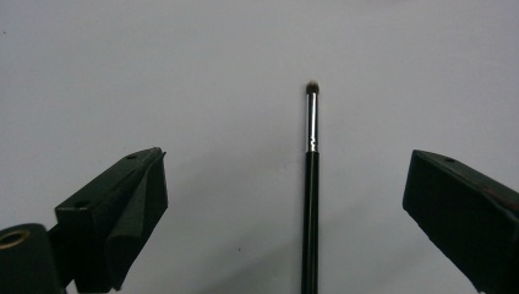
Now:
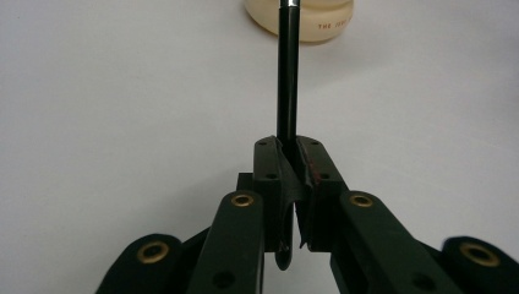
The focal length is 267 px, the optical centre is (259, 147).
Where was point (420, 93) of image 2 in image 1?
out of view
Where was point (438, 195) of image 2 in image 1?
out of view
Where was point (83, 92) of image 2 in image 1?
[219, 15]
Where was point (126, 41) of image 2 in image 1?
out of view
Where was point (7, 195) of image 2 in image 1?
[192, 87]
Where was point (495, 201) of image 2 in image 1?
out of view
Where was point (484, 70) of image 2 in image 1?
out of view
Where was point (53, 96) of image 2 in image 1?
[198, 19]
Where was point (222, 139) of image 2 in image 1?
[336, 44]
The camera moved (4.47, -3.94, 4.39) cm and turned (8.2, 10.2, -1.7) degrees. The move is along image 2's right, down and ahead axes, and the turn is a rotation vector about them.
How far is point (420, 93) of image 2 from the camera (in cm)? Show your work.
In image 1: out of view, so can't triangulate
Depth ≈ 22.8 cm
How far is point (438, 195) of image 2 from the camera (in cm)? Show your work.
In image 1: out of view, so can't triangulate
Depth ≈ 16.9 cm
